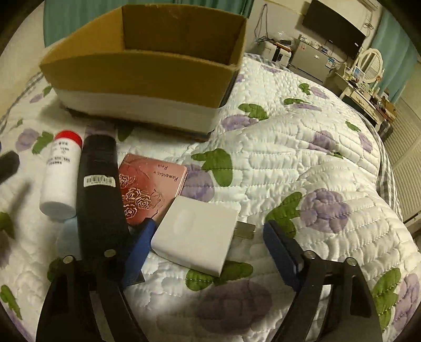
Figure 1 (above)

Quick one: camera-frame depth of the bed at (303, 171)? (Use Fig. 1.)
The camera is 5.8 inches from the bed at (303, 171).
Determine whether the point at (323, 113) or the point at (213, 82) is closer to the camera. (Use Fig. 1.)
The closer one is the point at (213, 82).
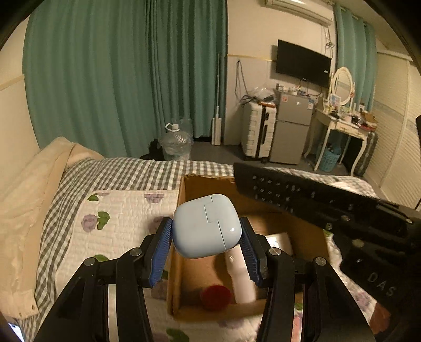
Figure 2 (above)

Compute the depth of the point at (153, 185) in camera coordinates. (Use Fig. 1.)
Its depth is about 5.3 inches.
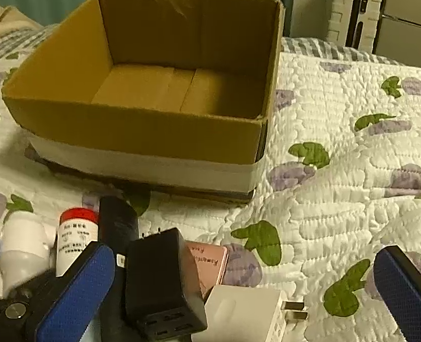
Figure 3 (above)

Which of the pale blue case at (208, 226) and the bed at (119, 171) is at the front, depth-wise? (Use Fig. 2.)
The pale blue case is the nearer one.
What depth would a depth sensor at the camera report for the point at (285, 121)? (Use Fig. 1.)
I'd say 6.5 inches.
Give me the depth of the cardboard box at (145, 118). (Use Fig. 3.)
The camera is 7.6 inches from the cardboard box at (145, 118).
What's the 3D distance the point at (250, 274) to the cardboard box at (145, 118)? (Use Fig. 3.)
My estimate is 5.3 inches.
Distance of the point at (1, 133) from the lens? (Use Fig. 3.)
About 12.9 inches.
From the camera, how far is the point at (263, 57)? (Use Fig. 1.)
Somewhere near 12.3 inches.
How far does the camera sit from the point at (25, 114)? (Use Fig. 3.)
The point at (25, 114) sits about 8.4 inches away.
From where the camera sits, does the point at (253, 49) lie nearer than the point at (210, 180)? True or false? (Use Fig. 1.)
False
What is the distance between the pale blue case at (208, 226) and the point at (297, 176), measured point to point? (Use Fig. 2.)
Estimated: 3.3 inches.
